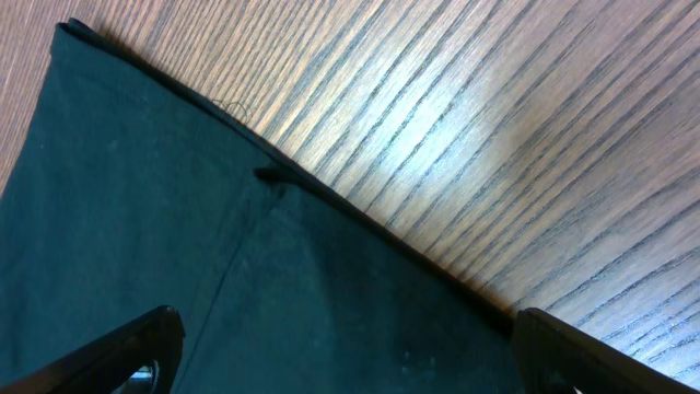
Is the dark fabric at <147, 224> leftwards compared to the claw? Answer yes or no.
yes
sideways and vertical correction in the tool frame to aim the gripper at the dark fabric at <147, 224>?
Shift 11.4 cm to the left and 2.7 cm down.
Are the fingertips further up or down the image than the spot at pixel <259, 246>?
The fingertips are further down in the image.
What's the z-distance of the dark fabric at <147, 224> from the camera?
About 20.1 cm from the camera.
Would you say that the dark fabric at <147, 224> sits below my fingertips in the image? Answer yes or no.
No.
